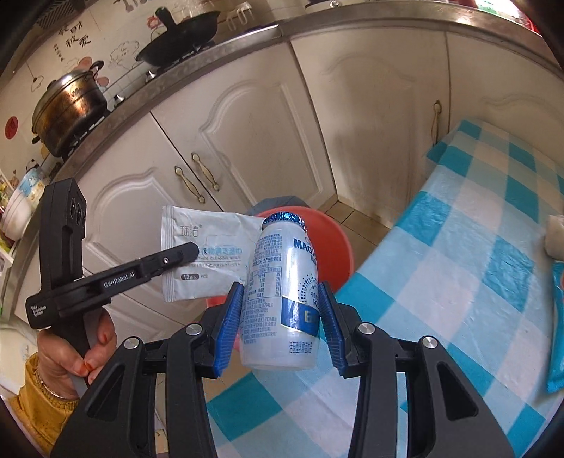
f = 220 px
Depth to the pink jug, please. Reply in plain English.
I can't see the pink jug here.
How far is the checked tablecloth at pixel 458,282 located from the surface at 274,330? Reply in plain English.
My estimate is 144 mm.
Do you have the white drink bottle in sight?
yes
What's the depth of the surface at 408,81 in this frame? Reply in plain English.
Roughly 302 mm.
